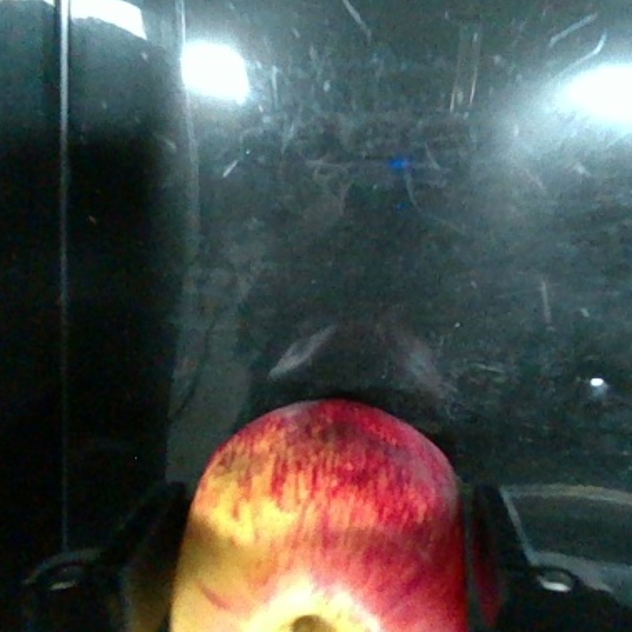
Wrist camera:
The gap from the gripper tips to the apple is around 4.8 cm.
